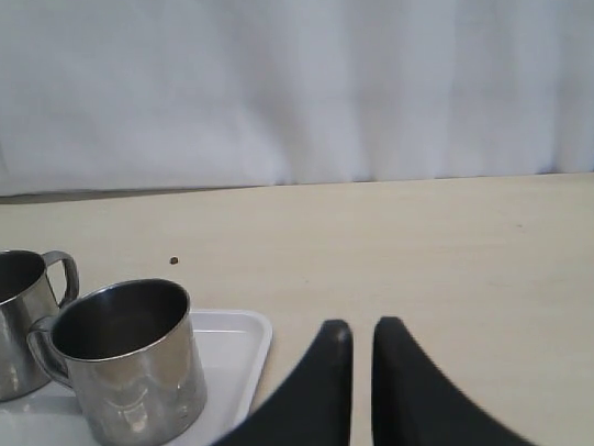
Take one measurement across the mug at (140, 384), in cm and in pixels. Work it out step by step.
Real size ≈ 10.8 cm
Endpoints: (94, 292), (168, 440)
Apparent size = √((168 − 94)² + (440 − 292)²) = 165 px
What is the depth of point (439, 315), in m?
0.453
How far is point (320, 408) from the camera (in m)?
0.078
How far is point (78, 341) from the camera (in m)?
0.349
